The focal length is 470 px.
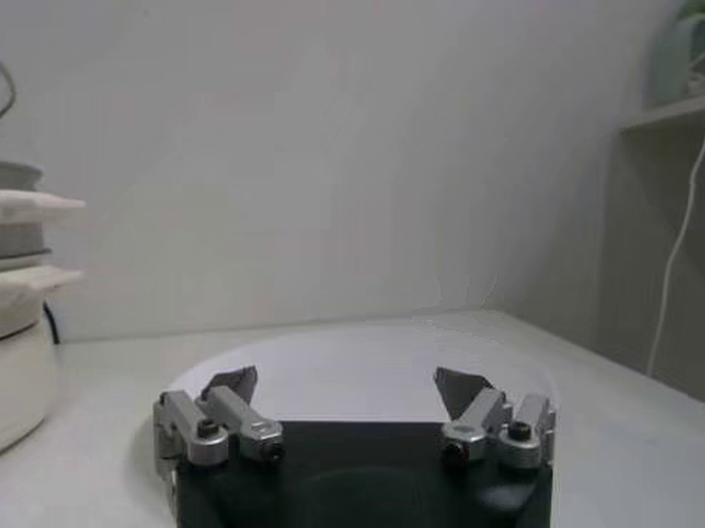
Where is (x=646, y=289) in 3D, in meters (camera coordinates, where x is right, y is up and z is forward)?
(0.519, -0.045, 0.857)

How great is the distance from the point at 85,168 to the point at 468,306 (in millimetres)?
620

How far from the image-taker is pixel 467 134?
2.433 feet

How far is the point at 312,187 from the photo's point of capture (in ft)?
2.30

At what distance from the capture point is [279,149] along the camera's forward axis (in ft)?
2.25

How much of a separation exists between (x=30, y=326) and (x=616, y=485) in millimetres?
451

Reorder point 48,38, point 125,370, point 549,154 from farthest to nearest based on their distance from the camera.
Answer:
point 549,154, point 48,38, point 125,370

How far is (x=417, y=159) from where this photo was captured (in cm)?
73.0

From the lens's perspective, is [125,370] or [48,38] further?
[48,38]

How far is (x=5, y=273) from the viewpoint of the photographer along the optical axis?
1.079ft

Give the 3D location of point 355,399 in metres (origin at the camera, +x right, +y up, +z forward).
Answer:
(0.002, -0.126, 0.437)

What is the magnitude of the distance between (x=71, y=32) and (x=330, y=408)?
608mm

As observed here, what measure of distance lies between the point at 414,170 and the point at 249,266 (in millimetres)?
292

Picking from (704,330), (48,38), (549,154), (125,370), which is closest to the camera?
(125,370)

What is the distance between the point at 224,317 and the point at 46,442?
1.143 ft

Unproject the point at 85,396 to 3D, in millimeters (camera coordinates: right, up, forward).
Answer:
(-272, -135, 460)

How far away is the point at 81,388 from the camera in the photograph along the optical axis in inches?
19.05

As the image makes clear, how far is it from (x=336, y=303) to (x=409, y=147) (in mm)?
265

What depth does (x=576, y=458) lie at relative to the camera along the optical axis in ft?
1.07

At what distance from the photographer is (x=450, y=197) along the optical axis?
0.75 m

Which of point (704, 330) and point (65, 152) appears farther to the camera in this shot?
point (704, 330)

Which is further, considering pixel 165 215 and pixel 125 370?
pixel 165 215

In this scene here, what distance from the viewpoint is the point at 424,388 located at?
46.0cm
